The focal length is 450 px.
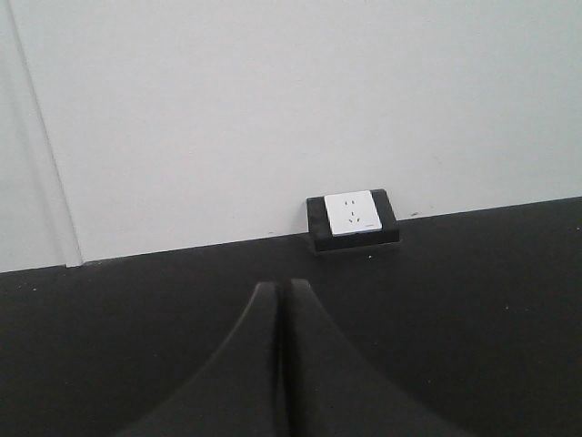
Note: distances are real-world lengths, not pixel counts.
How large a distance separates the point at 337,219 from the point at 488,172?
307 millimetres

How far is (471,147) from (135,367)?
0.658m

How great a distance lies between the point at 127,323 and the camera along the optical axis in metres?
0.616

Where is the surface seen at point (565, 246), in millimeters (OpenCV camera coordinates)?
(434, 73, 688)

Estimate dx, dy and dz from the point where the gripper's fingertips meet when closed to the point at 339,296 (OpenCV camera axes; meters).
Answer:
(0.082, 0.106, 0.502)

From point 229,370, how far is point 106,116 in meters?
0.751

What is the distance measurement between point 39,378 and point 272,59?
557 millimetres

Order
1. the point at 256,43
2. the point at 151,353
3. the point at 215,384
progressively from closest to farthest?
the point at 215,384 → the point at 151,353 → the point at 256,43

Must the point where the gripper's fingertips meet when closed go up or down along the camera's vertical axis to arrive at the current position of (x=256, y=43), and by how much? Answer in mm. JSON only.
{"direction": "up", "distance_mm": 282}

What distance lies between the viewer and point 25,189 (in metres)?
0.779

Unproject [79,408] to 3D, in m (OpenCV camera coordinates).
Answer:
(-0.212, 0.221, 0.475)

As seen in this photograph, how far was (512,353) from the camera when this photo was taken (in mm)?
481

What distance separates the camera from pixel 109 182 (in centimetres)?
78.7

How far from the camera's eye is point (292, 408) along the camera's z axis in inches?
4.08

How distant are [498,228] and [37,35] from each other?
81.4 centimetres

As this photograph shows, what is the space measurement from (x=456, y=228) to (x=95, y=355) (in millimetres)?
603

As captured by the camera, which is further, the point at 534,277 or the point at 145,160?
the point at 145,160

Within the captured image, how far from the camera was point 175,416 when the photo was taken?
6.2cm

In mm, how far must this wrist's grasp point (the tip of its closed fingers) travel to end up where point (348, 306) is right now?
499

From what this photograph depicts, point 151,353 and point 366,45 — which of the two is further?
point 366,45

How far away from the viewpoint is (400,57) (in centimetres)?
75.3

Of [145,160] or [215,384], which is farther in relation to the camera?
[145,160]

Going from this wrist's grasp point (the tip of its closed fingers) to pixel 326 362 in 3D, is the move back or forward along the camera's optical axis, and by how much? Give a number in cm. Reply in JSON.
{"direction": "back", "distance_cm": 4.3}

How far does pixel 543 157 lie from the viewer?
2.741ft

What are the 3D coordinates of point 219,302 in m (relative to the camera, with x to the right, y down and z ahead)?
(-0.087, 0.149, 0.641)

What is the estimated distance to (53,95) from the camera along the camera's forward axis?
73.4cm

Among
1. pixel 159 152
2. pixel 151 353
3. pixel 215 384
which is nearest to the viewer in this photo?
pixel 215 384
